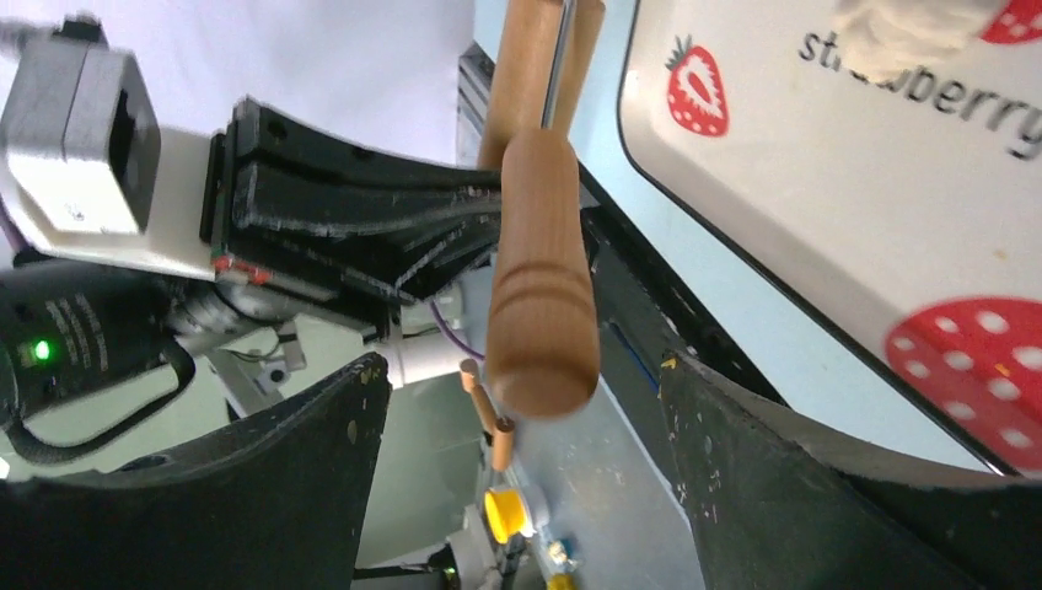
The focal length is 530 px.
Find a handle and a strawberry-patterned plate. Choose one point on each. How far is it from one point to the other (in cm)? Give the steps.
Handle: at (544, 349), depth ≈ 12.3 cm
Strawberry-patterned plate: at (866, 183), depth ≈ 22.9 cm
Offset across the image ≈ 15.7 cm
Depth offset = 22.9 - 12.3 = 10.6 cm
Straight-line distance = √(offset across the image² + depth offset²) = √(15.7² + 10.6²) = 18.9 cm
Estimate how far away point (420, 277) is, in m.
0.251
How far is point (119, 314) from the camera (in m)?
0.208
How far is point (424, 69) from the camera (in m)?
0.713
